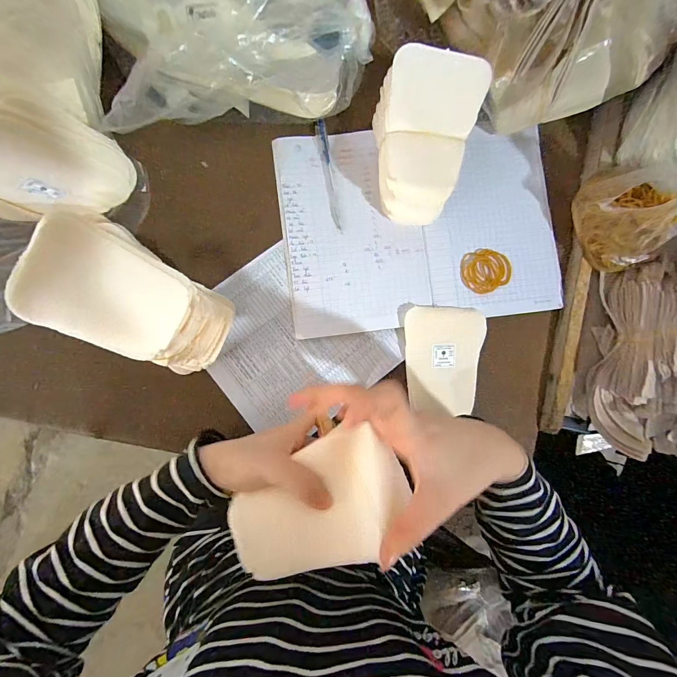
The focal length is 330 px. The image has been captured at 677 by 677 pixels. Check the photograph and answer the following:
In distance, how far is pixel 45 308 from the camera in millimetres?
298

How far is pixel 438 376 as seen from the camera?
0.404 m

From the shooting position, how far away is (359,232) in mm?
405

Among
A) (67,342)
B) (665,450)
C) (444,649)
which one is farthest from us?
(665,450)

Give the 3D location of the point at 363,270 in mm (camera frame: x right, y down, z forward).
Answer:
(30, -83, 403)

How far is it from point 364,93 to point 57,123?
0.371m

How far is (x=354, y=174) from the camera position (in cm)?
40.7

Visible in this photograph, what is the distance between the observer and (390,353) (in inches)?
16.03

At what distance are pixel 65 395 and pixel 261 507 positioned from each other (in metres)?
0.273

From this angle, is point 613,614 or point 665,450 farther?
point 665,450

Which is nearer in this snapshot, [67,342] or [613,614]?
[613,614]

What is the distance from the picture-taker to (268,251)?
40.0 cm

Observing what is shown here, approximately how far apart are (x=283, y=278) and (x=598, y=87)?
16.13 inches

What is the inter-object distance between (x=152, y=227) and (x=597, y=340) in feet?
1.823

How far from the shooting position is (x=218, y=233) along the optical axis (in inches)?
16.43

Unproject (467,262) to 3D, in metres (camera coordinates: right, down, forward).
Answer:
(0.161, -0.095, 0.412)

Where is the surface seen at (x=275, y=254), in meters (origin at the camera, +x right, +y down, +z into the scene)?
(-0.077, -0.102, 0.401)

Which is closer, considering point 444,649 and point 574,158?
point 444,649

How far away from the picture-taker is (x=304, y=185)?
40.7cm

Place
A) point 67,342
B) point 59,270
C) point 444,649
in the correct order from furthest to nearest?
point 67,342 → point 59,270 → point 444,649

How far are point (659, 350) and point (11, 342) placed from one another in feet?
2.302

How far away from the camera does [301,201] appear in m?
0.406

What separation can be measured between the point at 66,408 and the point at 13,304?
5.40 inches
